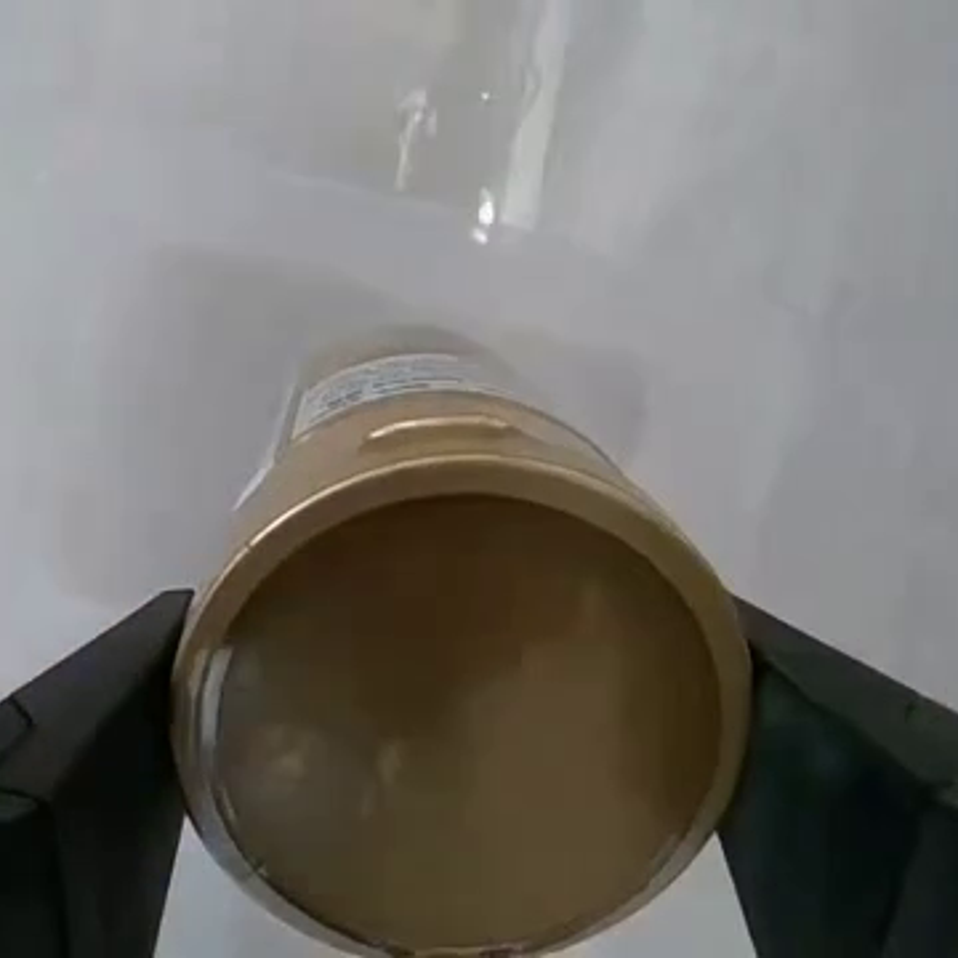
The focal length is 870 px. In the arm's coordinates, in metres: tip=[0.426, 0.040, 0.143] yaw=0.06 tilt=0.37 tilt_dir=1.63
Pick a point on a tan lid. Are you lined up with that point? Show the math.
Tan lid: pixel (459, 719)
Spot straight below the gripper: (436, 636)
Error right in the image: about 0.001 m
Error up in the image: about -0.005 m
Image right, in the arm's axes = (cos(yaw), sin(yaw)) = (cos(0.06), sin(0.06)) = (0.998, 0.060)
Image up, in the arm's axes = (-sin(yaw), cos(yaw)) = (-0.060, 0.998)
Move = error right * image right + error up * image up = 0.001 * (0.998, 0.060) + (-0.005) * (-0.060, 0.998) = (0.001, -0.005) m
Goal = tip + move = (0.426, 0.040) + (0.001, -0.005) = (0.427, 0.035) m
Length of the move = sqrt(0.001^2 + (-0.005)^2) = 0.005 m
Lined up (within 0.02 m)? 0.005 < 0.02, so yes
